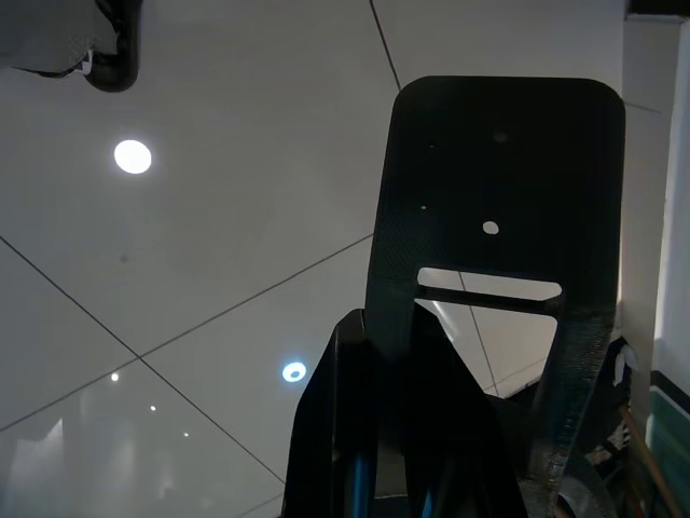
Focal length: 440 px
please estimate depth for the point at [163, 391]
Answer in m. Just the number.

0.844

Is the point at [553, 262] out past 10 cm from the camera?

No

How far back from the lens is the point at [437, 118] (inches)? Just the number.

3.6

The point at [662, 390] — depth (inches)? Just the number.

42.6

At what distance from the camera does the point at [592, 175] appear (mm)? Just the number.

81

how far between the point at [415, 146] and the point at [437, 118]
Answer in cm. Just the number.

0.8

